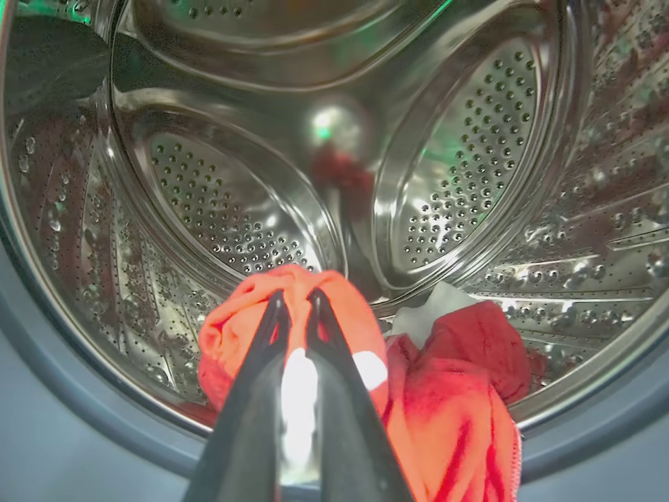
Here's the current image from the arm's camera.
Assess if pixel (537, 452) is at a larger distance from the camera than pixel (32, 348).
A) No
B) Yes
B
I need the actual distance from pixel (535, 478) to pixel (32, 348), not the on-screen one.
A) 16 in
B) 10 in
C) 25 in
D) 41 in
B
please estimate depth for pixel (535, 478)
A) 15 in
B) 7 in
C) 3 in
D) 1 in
B
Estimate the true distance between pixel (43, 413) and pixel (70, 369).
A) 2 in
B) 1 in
B
